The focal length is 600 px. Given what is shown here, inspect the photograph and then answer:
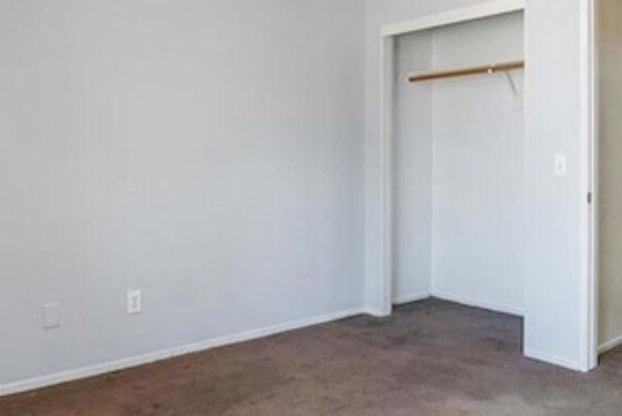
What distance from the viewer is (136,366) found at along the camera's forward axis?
3.61m

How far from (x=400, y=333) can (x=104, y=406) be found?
6.37ft

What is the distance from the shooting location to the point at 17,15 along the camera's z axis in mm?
3197

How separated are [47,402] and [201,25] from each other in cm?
227

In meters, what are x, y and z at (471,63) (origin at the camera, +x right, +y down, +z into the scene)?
(1.33, -1.19, 4.83)

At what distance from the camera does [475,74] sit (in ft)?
14.9

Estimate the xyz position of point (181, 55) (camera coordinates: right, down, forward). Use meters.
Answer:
(-0.76, -0.92, 3.73)

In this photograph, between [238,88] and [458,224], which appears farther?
[458,224]

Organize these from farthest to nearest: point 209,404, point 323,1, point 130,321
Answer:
1. point 323,1
2. point 130,321
3. point 209,404

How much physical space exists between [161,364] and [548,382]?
219 centimetres

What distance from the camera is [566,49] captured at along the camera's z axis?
3259mm

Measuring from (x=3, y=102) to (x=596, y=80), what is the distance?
10.2 feet

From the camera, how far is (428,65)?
5.13m

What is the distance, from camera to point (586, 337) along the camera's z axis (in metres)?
3.24

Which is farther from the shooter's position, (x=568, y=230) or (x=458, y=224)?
(x=458, y=224)

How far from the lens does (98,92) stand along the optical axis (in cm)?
345

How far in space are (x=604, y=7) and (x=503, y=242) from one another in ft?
6.47

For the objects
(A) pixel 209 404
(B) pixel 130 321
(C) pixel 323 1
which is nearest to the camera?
(A) pixel 209 404

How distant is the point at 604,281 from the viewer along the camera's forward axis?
3491mm

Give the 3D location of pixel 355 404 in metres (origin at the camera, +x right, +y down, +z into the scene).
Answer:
(0.23, 0.96, 2.95)

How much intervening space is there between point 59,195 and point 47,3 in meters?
1.00

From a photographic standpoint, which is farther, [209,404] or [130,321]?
[130,321]

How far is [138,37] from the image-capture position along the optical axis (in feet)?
11.7
